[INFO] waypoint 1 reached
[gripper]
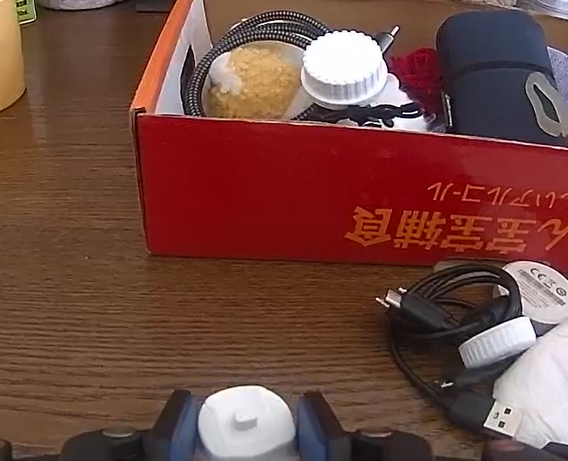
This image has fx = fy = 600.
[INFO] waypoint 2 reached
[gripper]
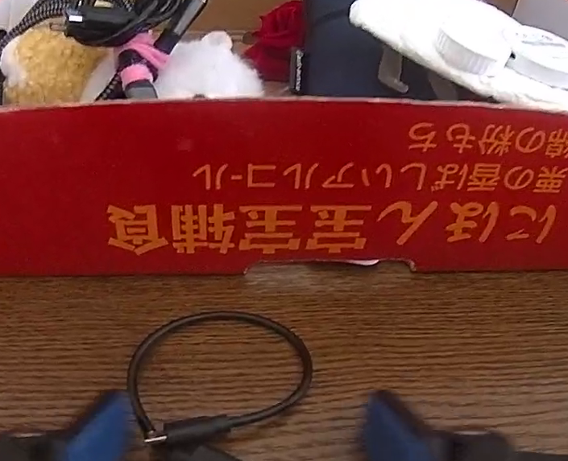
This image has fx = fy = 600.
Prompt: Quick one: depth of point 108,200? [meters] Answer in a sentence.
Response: Looking through the camera, point 108,200 is about 0.182 metres away.

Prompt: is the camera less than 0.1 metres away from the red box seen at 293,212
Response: Nope

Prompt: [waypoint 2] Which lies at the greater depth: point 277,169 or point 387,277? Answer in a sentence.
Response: Of the two, point 277,169 and point 387,277, the farther is point 387,277.

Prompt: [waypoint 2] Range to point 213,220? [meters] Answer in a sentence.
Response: The camera is separated from point 213,220 by 0.190 metres.

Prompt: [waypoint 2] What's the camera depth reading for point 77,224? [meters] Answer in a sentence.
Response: Point 77,224 lies at roughly 0.188 metres from the camera.

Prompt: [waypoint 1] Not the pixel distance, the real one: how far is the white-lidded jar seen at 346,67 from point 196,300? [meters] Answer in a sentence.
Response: The distance of the white-lidded jar seen at 346,67 from point 196,300 is about 0.124 metres.

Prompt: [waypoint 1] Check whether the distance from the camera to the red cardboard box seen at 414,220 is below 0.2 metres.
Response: Nope

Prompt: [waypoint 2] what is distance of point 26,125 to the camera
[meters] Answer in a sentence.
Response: The range from the camera to point 26,125 is 0.162 metres.

